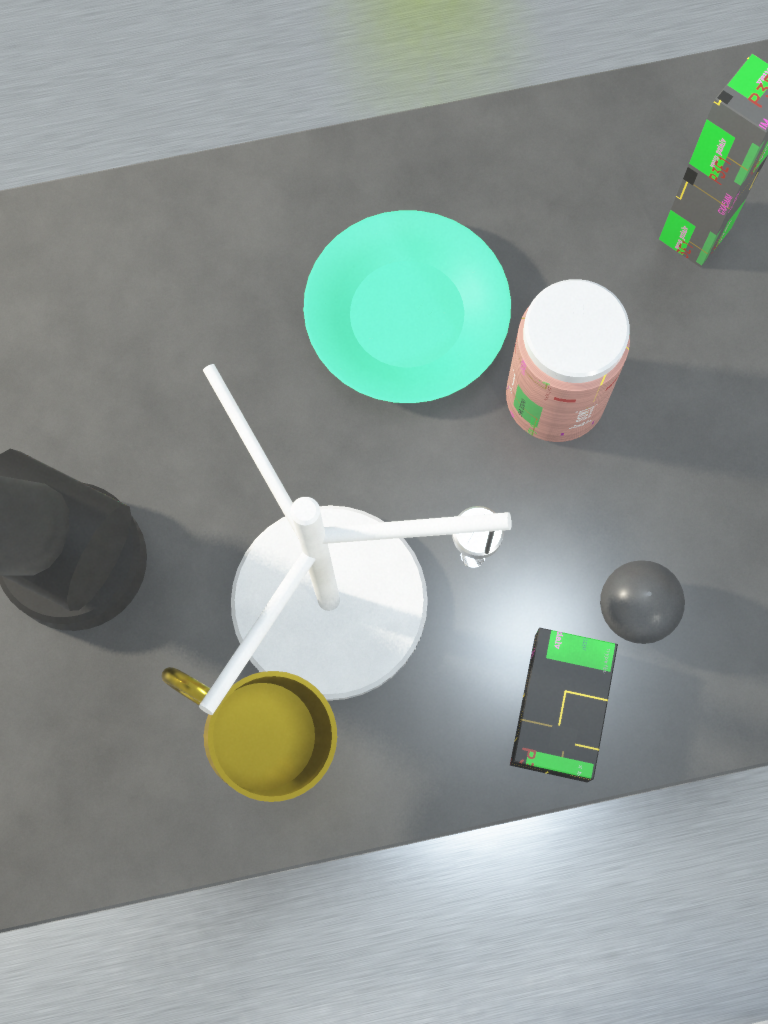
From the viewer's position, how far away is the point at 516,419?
1.01 metres

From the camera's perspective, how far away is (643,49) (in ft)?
6.30

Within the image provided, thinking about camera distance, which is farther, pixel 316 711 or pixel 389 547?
pixel 389 547

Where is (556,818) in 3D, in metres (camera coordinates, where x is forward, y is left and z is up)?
(1.663, -0.204, -0.363)

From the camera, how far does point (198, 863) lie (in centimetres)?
94.5

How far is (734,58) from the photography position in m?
1.09

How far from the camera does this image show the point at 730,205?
952mm

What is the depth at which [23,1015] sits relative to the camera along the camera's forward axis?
63.59 inches

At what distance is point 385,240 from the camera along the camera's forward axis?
104.5 cm

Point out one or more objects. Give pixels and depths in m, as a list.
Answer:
- box (564, 705): 0.933 m
- ball (642, 602): 0.929 m

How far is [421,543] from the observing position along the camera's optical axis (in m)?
1.00

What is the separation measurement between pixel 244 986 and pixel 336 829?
760mm

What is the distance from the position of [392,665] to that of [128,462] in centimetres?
24.3

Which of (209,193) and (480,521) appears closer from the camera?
(480,521)

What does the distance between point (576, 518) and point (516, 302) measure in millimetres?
170

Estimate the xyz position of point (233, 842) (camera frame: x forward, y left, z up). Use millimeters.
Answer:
(948, 102, -223)

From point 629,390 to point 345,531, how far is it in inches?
12.97

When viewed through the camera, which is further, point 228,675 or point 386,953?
point 386,953
